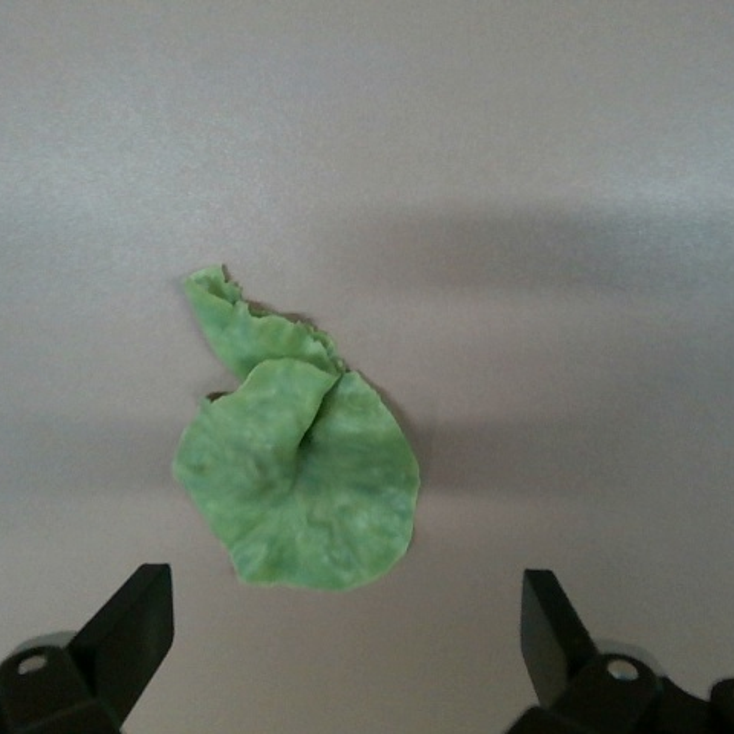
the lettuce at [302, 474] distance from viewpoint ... 25.8 centimetres
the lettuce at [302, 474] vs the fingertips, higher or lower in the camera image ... Higher
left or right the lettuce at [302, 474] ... Left
